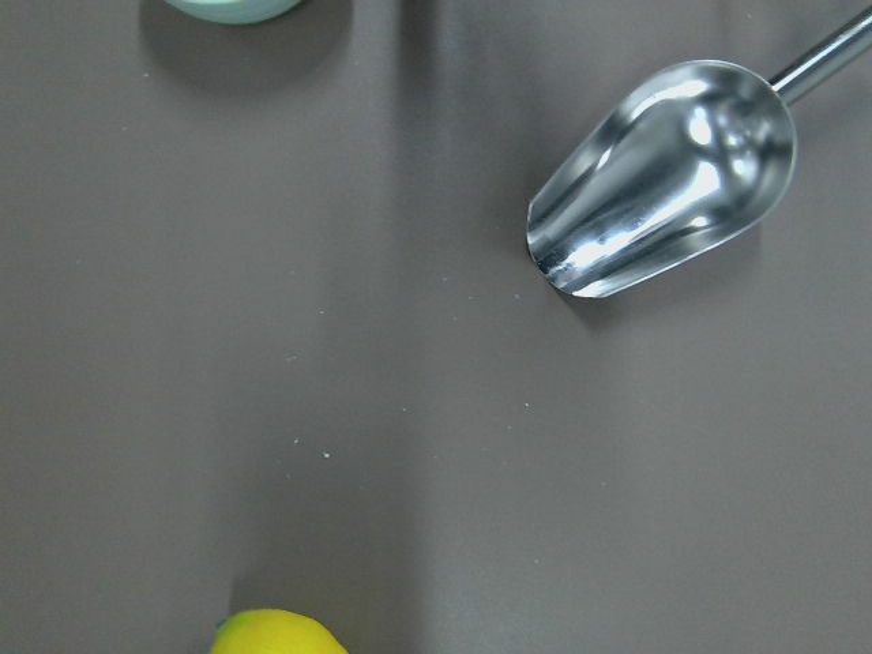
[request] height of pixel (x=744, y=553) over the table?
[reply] 0.0 in
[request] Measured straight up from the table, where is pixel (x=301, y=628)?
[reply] 1.4 in
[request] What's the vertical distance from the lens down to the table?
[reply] 14.3 in
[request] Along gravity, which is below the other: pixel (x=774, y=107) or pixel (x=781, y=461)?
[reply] pixel (x=781, y=461)
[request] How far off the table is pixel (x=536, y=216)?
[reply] 0.6 in
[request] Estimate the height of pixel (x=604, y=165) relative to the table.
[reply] 1.0 in
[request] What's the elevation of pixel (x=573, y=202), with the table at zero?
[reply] 0.8 in
